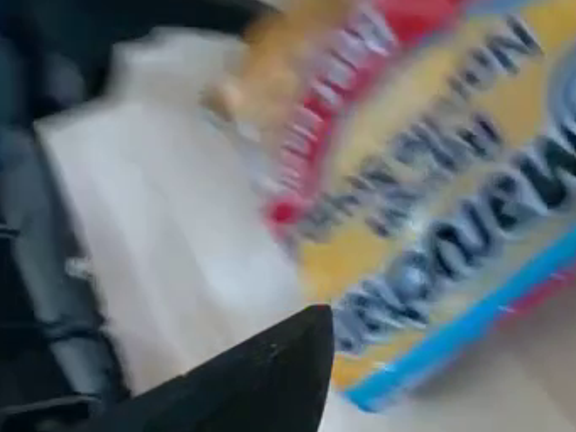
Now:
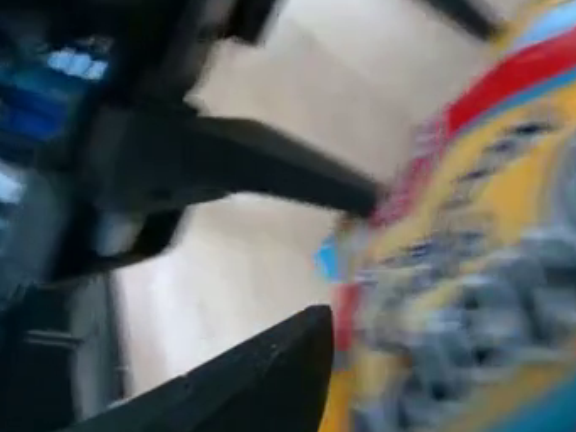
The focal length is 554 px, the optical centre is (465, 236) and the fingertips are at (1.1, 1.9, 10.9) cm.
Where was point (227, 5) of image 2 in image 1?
out of view
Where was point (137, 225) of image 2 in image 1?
[77, 70]
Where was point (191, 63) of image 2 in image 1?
out of view
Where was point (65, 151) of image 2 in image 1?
out of view
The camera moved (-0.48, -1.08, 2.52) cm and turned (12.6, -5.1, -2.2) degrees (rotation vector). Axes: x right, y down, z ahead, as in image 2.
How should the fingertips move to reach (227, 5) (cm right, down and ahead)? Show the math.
In image 1: out of view, so can't triangulate
Estimated depth ~ 15.4 cm
Right of the camera = (x - centre x) * depth / focal length = (227 - 465) * 15.4 / 554 = -6.6 cm
Down from the camera = (y - centre y) * depth / focal length = (5 - 236) * 15.4 / 554 = -6.4 cm
Offset = (right, down, depth) - fingertips = (-6.6, -6.4, 15.4) - (1.1, 1.9, 10.9) = (-7.7, -8.3, 4.5) cm
Would the fingertips close on that exact spot? no
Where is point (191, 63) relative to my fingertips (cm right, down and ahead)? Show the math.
In image 1: out of view, so can't triangulate
Estimated depth ~ 15.3 cm
Right of the camera = (x - centre x) * depth / focal length = (191 - 465) * 15.3 / 554 = -7.6 cm
Down from the camera = (y - centre y) * depth / focal length = (63 - 236) * 15.3 / 554 = -4.8 cm
Offset = (right, down, depth) - fingertips = (-7.6, -4.8, 15.3) - (1.1, 1.9, 10.9) = (-8.7, -6.7, 4.4) cm
Would the fingertips close on that exact spot? no
